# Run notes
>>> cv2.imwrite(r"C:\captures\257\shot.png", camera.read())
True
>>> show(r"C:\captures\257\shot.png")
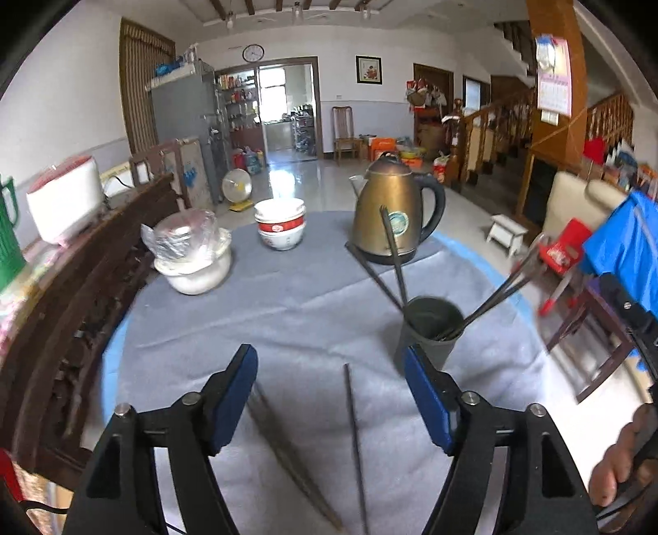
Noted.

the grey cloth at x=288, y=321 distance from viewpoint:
42.8 cm
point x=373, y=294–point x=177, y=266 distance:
38.7 cm
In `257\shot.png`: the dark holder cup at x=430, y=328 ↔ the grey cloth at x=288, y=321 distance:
23.4 cm
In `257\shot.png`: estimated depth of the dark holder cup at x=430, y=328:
31.9 cm
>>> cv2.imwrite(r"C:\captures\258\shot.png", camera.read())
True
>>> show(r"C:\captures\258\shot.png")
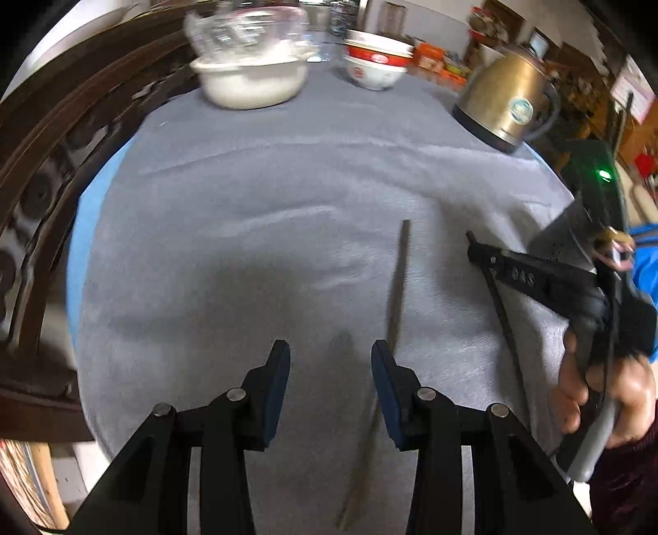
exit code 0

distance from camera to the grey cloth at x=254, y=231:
20.1 cm
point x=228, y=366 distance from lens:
15.3 cm
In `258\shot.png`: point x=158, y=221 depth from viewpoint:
19.4 cm
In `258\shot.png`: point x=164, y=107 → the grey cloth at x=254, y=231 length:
35.7 cm
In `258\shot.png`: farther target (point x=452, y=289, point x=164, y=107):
Point x=164, y=107
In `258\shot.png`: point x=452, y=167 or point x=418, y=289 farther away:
Point x=452, y=167
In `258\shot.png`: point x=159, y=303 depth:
16.3 cm
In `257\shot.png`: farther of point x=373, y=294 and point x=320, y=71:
Point x=320, y=71
